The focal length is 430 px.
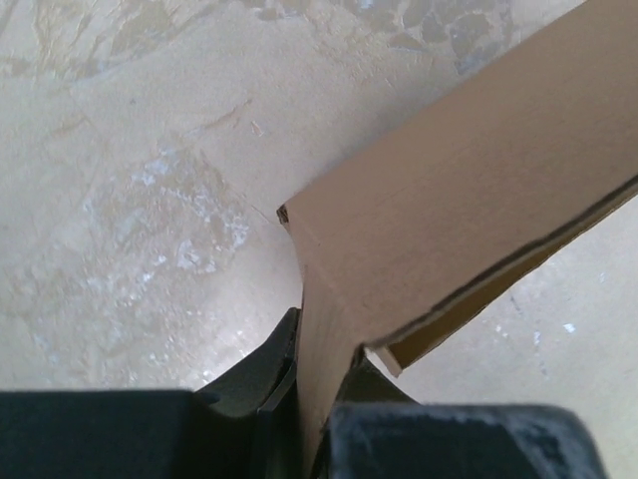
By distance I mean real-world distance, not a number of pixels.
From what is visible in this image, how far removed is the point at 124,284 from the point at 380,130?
0.17 meters

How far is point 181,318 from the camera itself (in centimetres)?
25.1

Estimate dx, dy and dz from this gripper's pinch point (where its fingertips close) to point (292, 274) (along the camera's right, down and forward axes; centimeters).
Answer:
(-1.4, -0.6, 10.3)

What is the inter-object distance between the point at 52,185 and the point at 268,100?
0.13 metres

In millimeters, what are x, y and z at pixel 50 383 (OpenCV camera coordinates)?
(-153, 82, 249)

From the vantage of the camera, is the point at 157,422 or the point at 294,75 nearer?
the point at 157,422

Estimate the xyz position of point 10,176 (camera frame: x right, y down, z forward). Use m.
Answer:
(-0.176, -0.036, 0.250)

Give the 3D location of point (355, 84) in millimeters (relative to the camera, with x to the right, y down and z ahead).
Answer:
(22, -92, 255)

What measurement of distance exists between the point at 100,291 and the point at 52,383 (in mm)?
59

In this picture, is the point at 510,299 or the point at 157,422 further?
the point at 510,299

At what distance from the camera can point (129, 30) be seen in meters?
0.25

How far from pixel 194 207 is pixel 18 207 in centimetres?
10.0

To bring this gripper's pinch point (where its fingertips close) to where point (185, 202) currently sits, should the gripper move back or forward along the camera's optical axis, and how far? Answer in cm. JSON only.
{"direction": "forward", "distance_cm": 10.4}

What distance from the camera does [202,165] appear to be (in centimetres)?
25.2

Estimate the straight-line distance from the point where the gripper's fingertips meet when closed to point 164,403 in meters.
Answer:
0.12

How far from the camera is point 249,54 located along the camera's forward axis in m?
0.25

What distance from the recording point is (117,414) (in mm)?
33

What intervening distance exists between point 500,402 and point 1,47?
1.159ft

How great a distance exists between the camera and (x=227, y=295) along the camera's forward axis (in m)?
0.25

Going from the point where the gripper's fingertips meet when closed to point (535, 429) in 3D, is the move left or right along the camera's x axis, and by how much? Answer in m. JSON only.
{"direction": "right", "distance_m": 0.017}

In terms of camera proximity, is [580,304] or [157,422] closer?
[157,422]

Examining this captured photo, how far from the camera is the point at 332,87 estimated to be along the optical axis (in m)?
0.25

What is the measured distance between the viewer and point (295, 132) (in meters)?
0.25

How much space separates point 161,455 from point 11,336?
0.905ft

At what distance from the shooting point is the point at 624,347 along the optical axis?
25.5 cm
